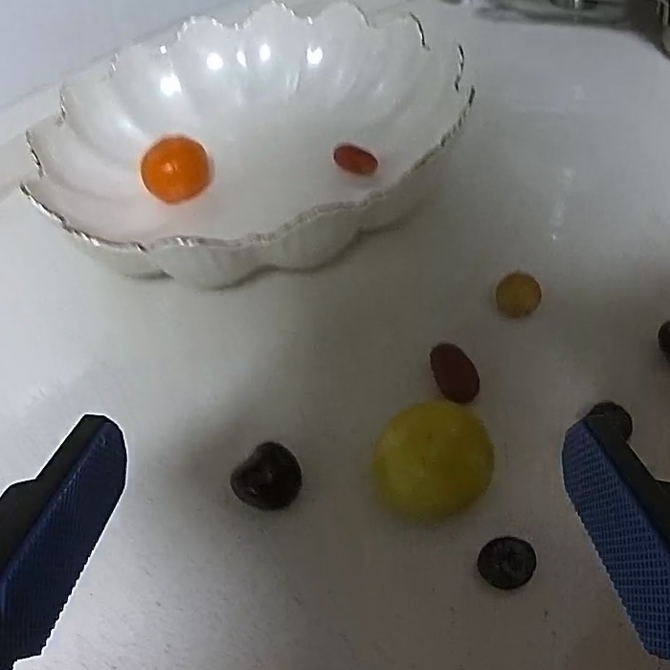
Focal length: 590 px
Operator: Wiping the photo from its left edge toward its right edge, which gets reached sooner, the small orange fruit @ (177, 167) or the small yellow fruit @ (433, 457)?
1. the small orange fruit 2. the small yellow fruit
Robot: 1.
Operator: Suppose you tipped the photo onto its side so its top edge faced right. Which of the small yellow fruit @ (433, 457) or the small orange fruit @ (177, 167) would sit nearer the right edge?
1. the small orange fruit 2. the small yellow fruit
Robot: 1.
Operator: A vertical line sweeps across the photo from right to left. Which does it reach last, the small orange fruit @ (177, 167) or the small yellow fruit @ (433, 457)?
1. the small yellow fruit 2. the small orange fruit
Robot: 2.
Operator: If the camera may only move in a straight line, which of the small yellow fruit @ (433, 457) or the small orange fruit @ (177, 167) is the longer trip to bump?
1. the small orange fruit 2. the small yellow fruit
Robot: 1.
